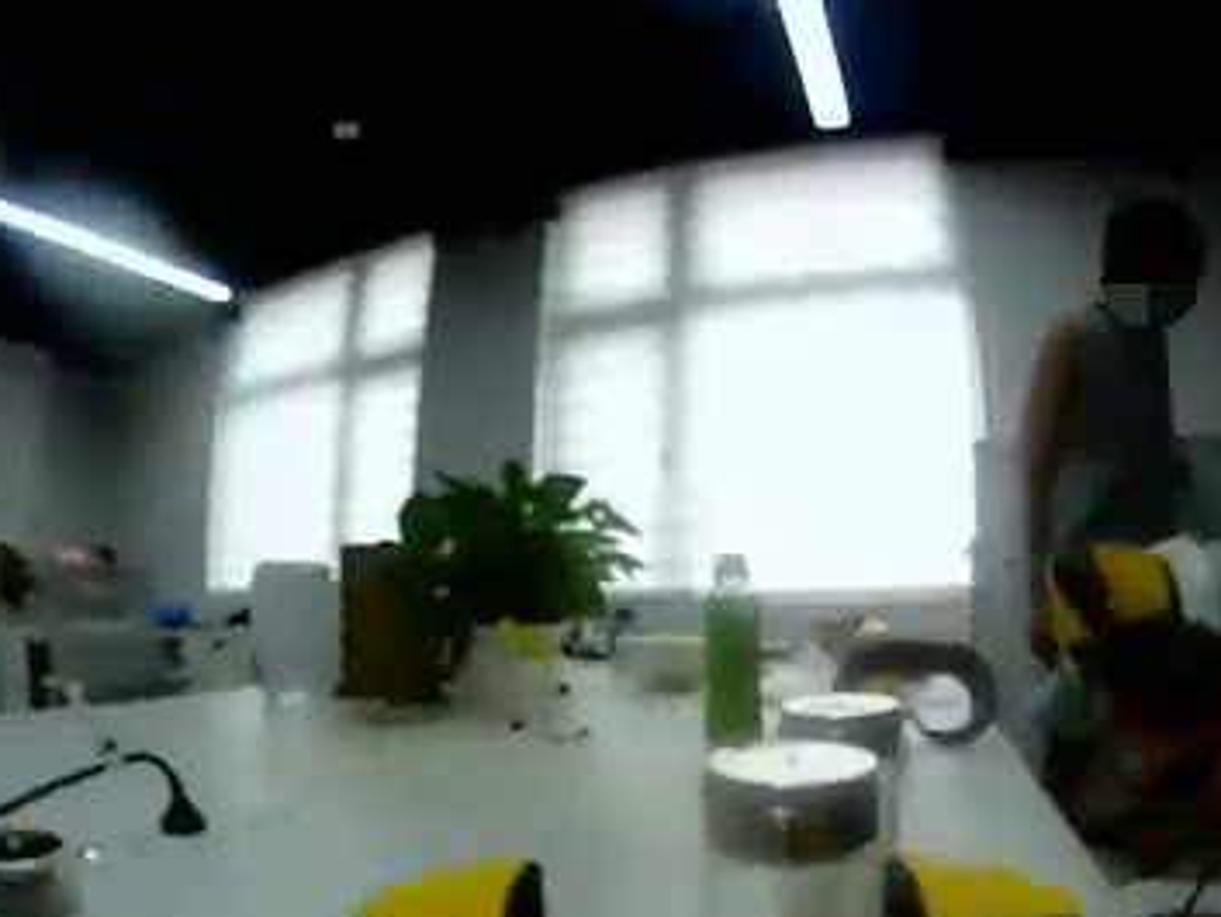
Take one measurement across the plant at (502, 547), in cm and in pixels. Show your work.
Actual size ≈ 34.6 cm
Opposite edges: (406, 567), (627, 523)
Size in the image = √((627 − 406)² + (567 − 523)²) = 225 px
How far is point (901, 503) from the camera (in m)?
2.530
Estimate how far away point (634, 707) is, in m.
1.047
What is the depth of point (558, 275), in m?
2.972
